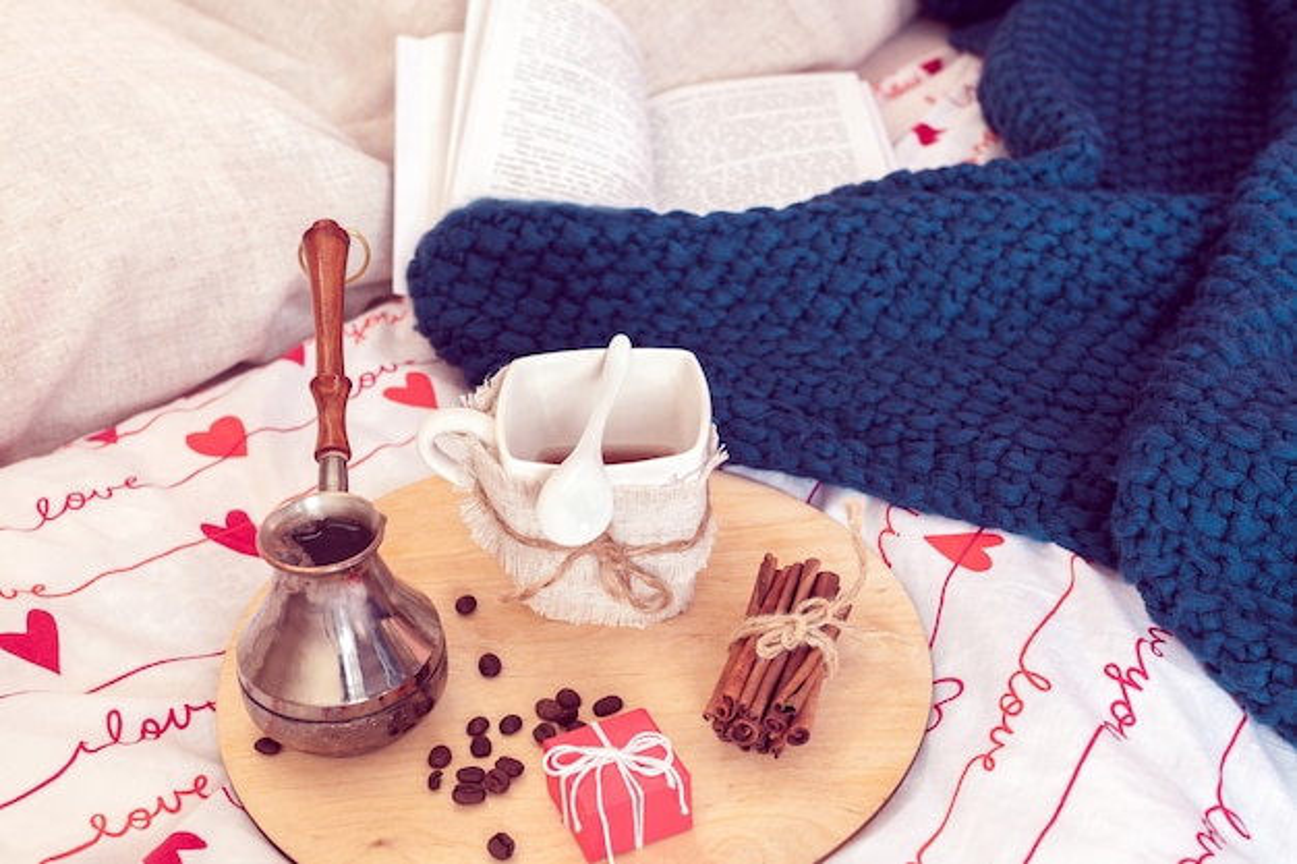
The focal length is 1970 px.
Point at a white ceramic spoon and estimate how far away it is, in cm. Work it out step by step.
Position in the image: (585, 467)
Edges: (562, 543), (622, 334)
Size in pixels = sqrt((622 - 562)**2 + (543 - 334)**2) = 217 px
Actual size ~ 8.3 cm
Distance = focal length * actual size / size in pixels = 1970 * 8.3 / 217 = 75.4 cm
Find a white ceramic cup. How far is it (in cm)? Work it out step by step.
Position in the image: (562, 413)
Edges: (419, 429), (709, 409)
Size in pixels = sqrt((709 - 419)**2 + (429 - 409)**2) = 291 px
Actual size ~ 12.0 cm
Distance = focal length * actual size / size in pixels = 1970 * 12.0 / 291 = 81.2 cm
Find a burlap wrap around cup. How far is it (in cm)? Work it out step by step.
Position in the image: (603, 564)
Edges: (465, 500), (701, 568)
Size in pixels = sqrt((701 - 465)**2 + (568 - 500)**2) = 246 px
Actual size ~ 10.0 cm
Distance = focal length * actual size / size in pixels = 1970 * 10.0 / 246 = 80.1 cm
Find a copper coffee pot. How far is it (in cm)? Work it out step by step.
Position in the image: (336, 585)
Edges: (324, 220), (344, 755)
Size in pixels = sqrt((344 - 324)**2 + (755 - 220)**2) = 535 px
Actual size ~ 20.1 cm
Distance = focal length * actual size / size in pixels = 1970 * 20.1 / 535 = 74.0 cm
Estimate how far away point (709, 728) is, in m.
0.78
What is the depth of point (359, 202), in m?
1.07
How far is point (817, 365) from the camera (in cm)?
96.8
